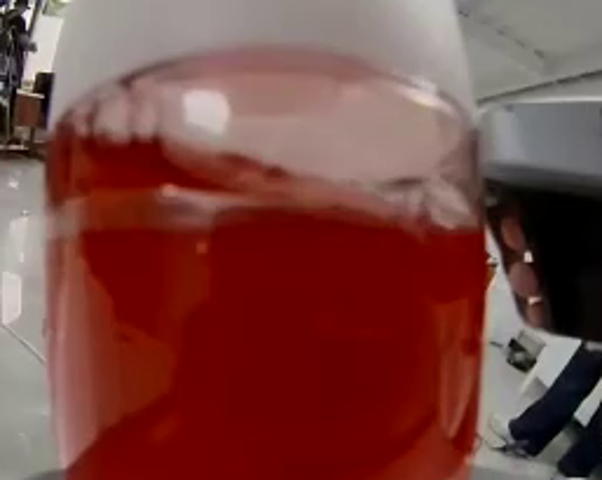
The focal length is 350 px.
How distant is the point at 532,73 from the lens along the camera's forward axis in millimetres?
3628

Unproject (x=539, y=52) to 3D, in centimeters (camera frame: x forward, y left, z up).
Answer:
(344.8, -266.1, 210.2)

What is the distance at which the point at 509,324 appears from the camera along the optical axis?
9.547 ft

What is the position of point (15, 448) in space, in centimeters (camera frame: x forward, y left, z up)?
(56.8, 65.3, -47.4)

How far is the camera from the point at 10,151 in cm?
311.8

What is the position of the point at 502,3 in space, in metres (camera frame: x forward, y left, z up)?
(2.910, -1.931, 2.245)

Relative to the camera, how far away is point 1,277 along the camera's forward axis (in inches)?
45.77

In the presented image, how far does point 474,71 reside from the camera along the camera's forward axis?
466.7cm

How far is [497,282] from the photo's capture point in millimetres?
2990

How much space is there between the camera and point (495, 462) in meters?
1.237

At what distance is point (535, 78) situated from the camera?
12.287ft

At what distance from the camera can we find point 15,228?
1.639 m
